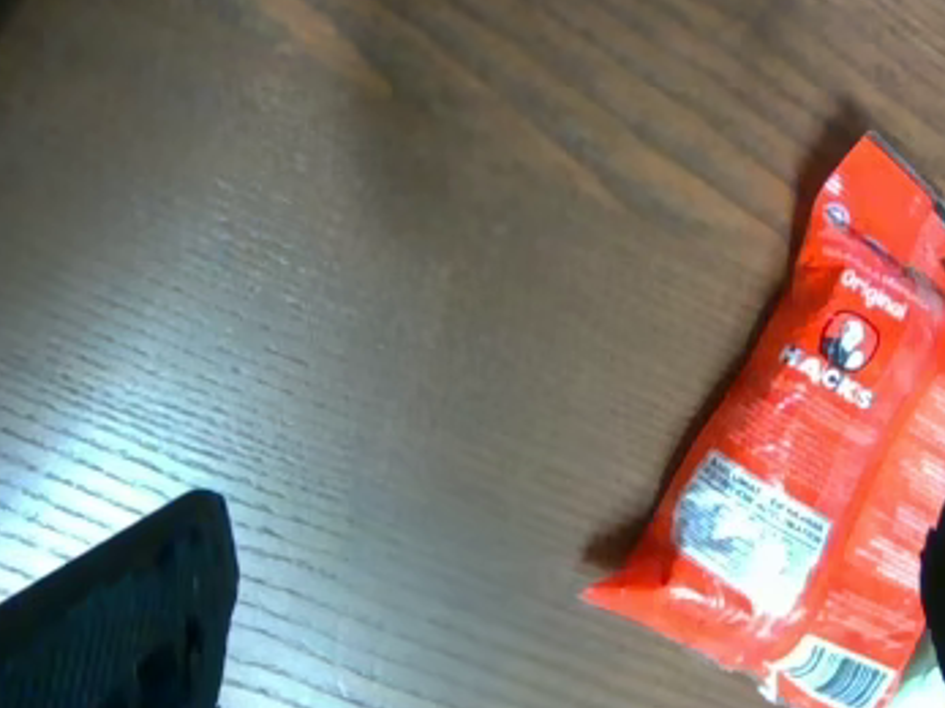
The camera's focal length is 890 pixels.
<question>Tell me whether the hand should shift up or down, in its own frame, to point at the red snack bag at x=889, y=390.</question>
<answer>down</answer>
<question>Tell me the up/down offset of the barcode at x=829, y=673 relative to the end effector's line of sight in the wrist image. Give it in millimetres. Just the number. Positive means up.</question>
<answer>-168</answer>
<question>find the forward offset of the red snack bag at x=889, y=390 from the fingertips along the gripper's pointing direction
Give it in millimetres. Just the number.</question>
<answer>145</answer>
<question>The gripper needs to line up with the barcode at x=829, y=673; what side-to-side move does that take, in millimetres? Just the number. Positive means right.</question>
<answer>+79</answer>
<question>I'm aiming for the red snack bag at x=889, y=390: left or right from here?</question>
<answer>right</answer>
